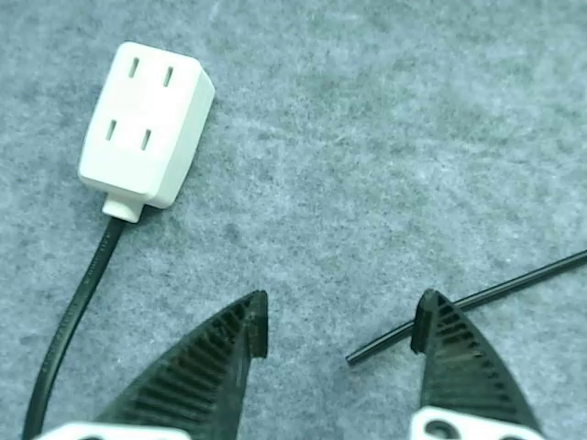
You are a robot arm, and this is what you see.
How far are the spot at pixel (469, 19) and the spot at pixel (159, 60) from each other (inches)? 4.3 inches
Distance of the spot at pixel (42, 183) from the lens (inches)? 5.6 inches
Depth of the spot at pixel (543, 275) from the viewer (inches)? 5.1 inches
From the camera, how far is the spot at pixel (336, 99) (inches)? 5.7 inches
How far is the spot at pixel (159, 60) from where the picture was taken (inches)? 5.4 inches
